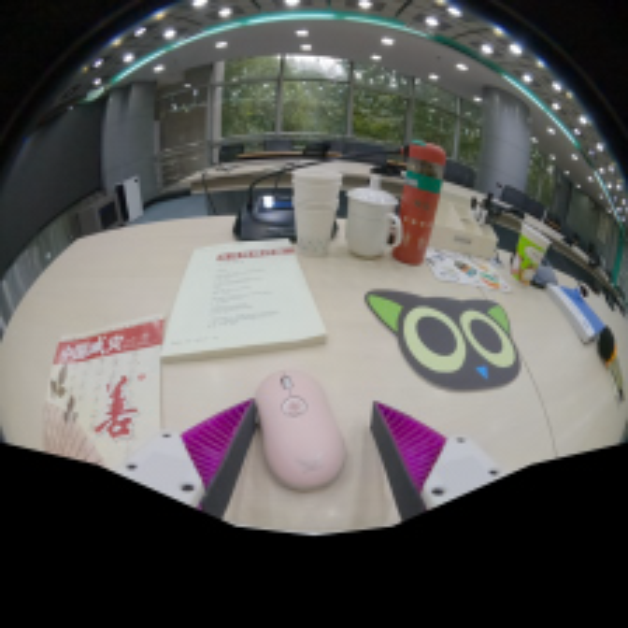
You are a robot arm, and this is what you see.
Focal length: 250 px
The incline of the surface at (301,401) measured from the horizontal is 10°.
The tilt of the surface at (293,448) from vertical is 72°.
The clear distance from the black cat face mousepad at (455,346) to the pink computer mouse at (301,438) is 0.116 m.
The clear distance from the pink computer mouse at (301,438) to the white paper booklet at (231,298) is 0.058 m.
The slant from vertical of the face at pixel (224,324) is 89°.
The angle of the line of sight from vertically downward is 49°.
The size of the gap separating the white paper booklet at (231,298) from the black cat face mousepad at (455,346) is 0.073 m.
